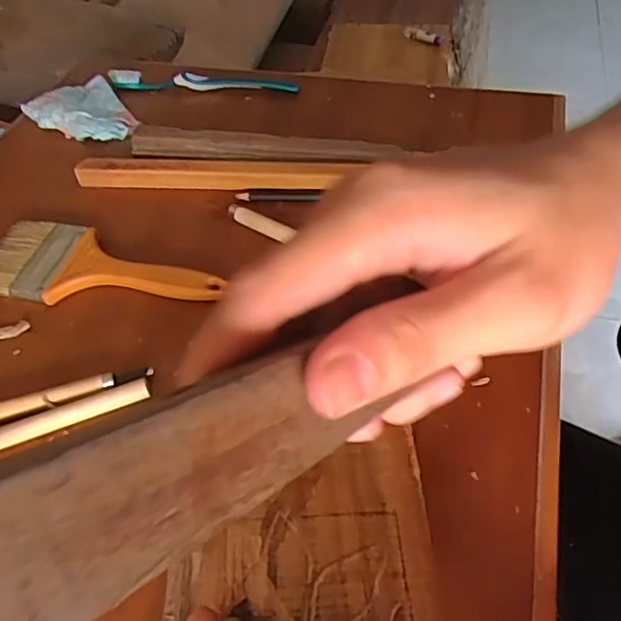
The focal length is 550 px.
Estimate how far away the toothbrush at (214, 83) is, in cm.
54.6
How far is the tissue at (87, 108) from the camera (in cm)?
52.2
